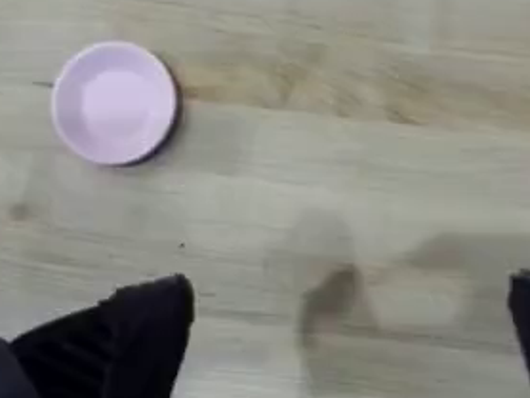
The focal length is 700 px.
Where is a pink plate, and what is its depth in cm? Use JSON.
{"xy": [115, 101], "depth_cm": 44.7}
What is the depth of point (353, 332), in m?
0.44
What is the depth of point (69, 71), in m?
0.44
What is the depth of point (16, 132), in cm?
45.3
